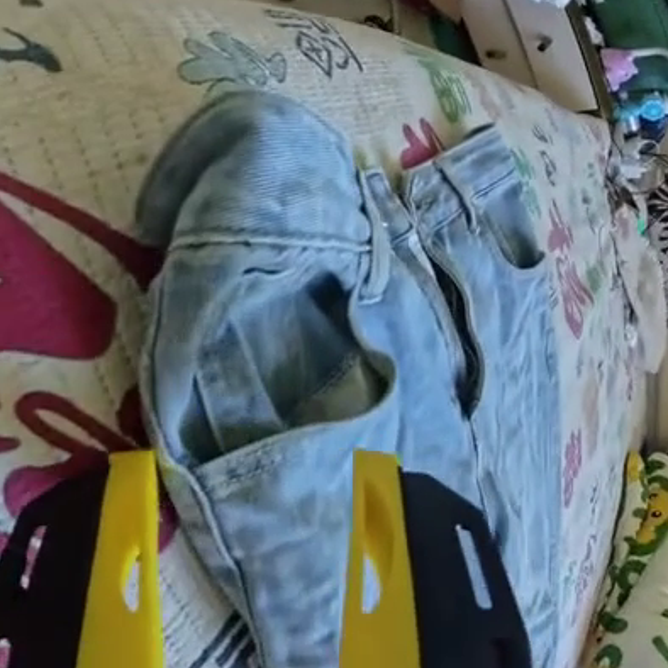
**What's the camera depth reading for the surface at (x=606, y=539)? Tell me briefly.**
1000mm.

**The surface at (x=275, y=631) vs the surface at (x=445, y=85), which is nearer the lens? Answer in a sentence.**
Pretty sure it's the surface at (x=275, y=631).

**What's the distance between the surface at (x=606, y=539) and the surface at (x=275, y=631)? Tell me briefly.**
About 1161mm.

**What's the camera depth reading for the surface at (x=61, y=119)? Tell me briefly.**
133mm, roughly.

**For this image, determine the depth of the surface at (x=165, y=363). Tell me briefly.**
Looks like 127mm.

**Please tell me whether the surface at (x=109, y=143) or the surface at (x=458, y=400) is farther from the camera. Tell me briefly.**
Looks like the surface at (x=458, y=400).

